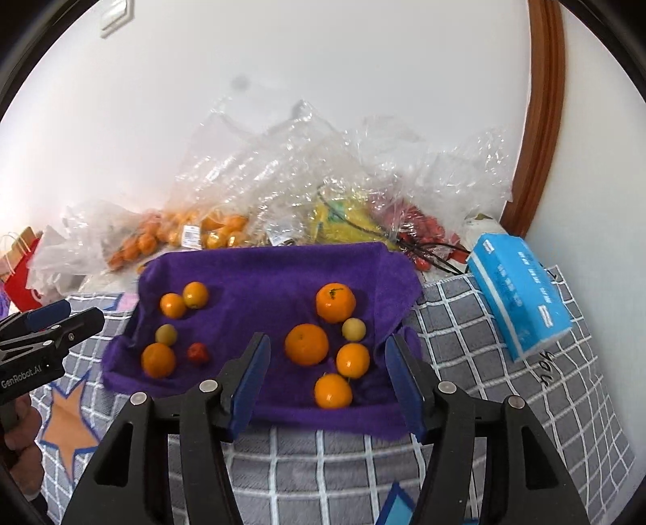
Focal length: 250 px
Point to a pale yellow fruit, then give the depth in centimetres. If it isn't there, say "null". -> (354, 328), 24 centimetres
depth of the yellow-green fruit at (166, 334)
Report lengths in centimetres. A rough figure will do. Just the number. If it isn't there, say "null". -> 24
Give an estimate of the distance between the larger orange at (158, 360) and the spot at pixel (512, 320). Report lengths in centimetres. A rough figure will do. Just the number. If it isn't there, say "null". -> 38
